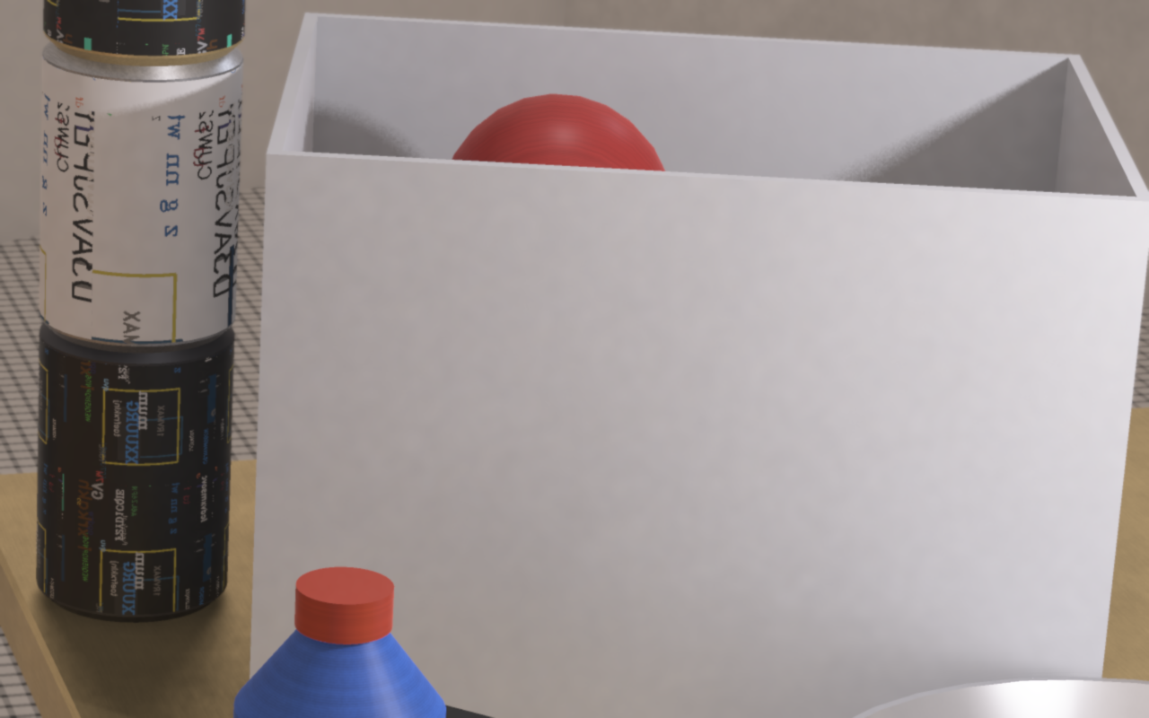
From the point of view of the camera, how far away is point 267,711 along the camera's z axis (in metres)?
1.165

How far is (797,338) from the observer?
51.88 inches

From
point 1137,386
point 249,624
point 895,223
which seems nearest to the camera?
point 895,223

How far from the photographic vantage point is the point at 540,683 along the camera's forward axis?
1359 millimetres

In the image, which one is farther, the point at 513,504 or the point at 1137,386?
the point at 1137,386

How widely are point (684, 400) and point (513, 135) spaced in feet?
0.386

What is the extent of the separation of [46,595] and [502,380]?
0.252 metres

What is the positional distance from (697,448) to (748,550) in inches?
1.66

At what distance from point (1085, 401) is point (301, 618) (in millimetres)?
310

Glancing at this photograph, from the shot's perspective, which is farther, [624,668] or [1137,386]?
[1137,386]

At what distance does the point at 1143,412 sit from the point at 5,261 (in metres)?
2.956

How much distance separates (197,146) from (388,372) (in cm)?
14.1

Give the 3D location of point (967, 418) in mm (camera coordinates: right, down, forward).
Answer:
(135, 21, 1327)

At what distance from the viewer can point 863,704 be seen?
4.468ft

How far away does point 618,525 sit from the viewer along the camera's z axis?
1.340m

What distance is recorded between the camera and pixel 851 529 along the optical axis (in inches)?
52.77

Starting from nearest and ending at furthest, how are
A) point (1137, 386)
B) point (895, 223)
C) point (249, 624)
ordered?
point (895, 223) → point (249, 624) → point (1137, 386)

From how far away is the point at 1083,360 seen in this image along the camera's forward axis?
1.320m

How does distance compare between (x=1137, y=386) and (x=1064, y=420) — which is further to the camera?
(x=1137, y=386)

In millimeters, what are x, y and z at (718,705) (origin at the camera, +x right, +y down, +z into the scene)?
(51, 123, 1362)

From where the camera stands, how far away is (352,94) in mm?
1491

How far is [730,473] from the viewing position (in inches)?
52.51

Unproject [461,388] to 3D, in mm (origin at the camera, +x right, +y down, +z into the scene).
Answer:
(-39, 10, 1323)
